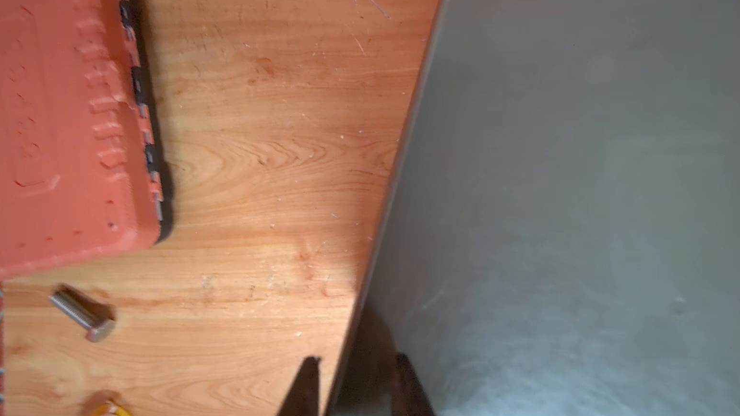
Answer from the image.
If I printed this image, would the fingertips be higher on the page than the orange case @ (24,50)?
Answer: No.
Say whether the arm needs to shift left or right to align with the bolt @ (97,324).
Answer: Left.
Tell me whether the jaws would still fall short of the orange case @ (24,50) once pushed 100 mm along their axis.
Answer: Yes.
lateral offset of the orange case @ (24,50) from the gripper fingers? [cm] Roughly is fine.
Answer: Left 27 cm.
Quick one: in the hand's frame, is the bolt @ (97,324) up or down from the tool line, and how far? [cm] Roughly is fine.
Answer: Down 16 cm.
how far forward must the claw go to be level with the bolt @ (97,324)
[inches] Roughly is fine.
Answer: 6 in.
